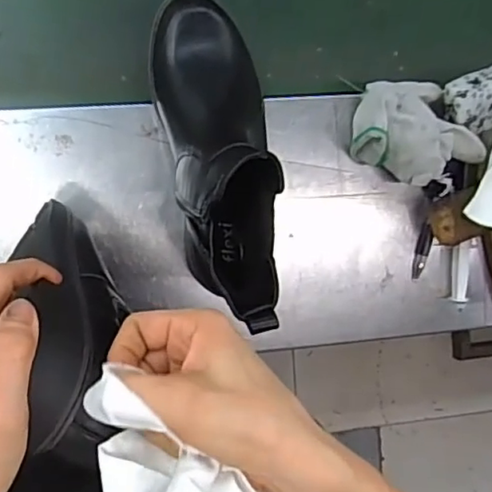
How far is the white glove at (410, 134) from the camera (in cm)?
51.6
